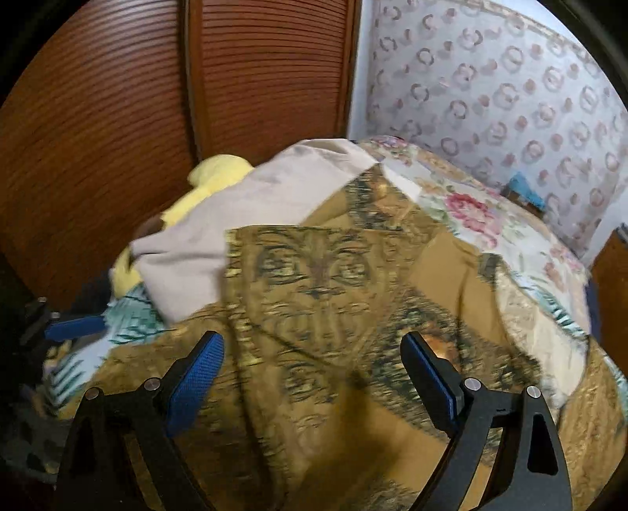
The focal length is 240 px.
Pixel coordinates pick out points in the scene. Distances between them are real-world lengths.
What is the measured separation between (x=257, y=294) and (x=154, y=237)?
0.356 feet

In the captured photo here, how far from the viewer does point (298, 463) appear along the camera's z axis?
0.102 m

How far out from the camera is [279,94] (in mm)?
685

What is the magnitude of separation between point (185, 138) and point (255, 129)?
245 mm

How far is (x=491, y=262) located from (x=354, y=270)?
159 mm

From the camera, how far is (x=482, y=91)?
1.012m

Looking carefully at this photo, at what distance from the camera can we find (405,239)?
20.5 cm

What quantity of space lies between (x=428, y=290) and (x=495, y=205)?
989 millimetres

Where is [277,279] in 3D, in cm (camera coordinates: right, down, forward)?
(-2.3, 0.6, 15.6)

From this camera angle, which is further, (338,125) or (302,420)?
(338,125)

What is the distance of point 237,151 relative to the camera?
2.328 ft

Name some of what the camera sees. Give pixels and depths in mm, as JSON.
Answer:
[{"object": "floral cover", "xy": [470, 208], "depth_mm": 769}]

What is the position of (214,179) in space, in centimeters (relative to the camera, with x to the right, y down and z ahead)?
(-16.6, -15.0, 37.0)

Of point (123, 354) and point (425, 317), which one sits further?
point (425, 317)

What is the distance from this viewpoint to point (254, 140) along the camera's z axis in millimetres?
737

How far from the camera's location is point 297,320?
150mm

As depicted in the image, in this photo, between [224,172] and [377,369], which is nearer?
[377,369]

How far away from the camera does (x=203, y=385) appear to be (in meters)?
0.083
